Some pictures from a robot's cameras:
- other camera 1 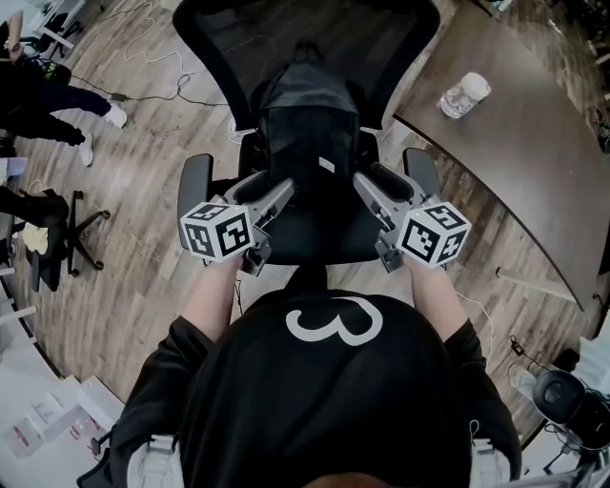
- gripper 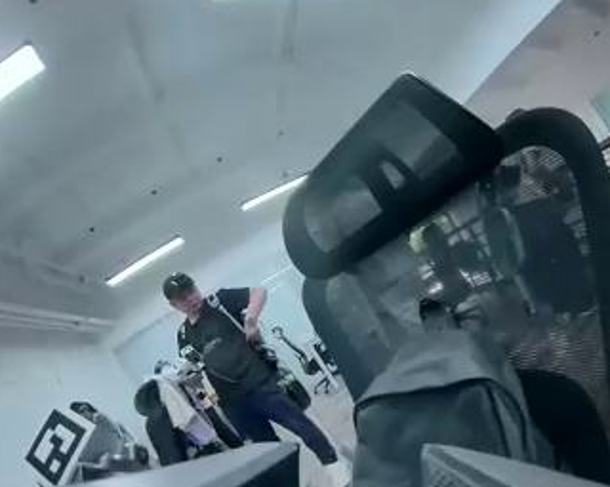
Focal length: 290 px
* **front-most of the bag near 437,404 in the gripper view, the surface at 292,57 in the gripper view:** bag near 437,404 in the gripper view
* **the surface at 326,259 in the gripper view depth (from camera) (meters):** 0.48
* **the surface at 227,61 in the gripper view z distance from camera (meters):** 3.10
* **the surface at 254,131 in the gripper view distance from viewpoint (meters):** 4.41
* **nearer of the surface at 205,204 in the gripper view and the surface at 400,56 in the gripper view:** surface at 400,56 in the gripper view
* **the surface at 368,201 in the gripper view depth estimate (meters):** 0.42
